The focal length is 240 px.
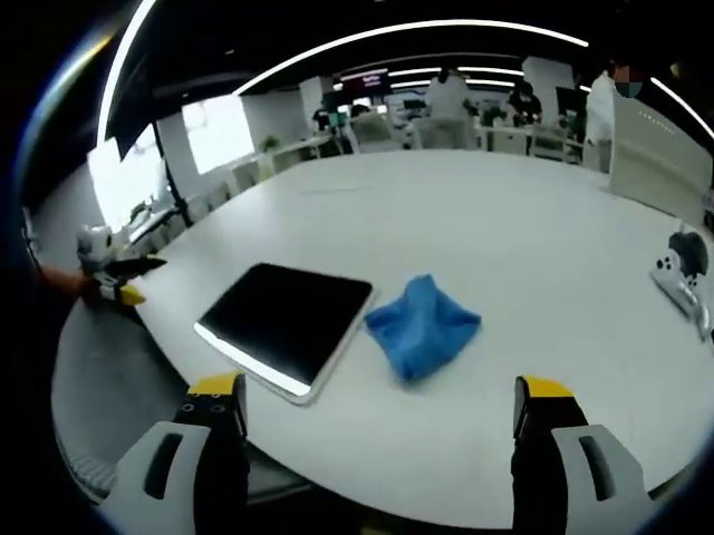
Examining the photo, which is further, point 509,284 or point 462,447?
point 509,284

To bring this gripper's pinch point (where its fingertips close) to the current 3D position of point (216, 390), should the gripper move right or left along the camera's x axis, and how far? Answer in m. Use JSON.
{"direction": "left", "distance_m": 0.078}

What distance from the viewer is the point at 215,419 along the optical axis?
0.199 feet

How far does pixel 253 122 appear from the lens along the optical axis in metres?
4.348

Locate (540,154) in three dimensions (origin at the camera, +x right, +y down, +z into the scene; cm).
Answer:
(211.0, -145.0, 204.0)

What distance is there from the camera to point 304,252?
385 millimetres

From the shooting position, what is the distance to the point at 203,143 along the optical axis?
3.520 meters

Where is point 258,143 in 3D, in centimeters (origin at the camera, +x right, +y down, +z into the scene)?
(-263.5, -311.6, 460.8)

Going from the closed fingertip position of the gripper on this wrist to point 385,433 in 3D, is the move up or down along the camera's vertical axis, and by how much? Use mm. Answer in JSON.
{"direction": "down", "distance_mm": 68}

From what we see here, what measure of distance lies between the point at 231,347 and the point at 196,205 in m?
4.917

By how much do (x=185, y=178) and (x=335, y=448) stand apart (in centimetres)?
527.8

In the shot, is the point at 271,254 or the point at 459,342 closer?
the point at 459,342

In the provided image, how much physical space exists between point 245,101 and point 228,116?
63.9 centimetres

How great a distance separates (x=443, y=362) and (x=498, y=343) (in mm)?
59

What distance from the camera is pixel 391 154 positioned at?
0.997 metres

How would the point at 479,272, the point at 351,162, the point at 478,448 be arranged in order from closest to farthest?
the point at 478,448, the point at 479,272, the point at 351,162

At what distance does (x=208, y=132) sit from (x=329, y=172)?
495.9 centimetres

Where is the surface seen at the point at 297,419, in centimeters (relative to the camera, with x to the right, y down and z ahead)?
(-6.0, 12.6, 16.7)

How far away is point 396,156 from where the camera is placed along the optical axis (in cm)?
94.3

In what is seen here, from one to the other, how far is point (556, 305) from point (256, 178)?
5.218 meters

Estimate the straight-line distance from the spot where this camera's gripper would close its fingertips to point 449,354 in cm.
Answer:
8.0

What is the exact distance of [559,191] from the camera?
1.523 ft

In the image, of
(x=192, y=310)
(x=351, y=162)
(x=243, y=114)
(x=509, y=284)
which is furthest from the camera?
(x=243, y=114)

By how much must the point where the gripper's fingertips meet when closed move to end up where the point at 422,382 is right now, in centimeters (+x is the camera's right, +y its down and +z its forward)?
(3.4, 3.8, 5.2)

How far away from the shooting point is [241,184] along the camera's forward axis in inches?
162.61

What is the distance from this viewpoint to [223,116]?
12.121 ft

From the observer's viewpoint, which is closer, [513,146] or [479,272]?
[479,272]
